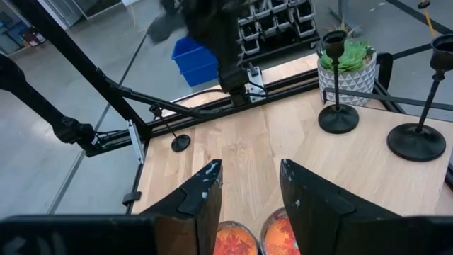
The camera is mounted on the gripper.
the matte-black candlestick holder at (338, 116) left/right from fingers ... right by 19.0 cm
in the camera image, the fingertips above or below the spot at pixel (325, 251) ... above
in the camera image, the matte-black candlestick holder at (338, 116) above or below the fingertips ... above
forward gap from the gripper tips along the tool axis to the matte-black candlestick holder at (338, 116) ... 29.9 cm
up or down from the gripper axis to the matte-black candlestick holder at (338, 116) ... down
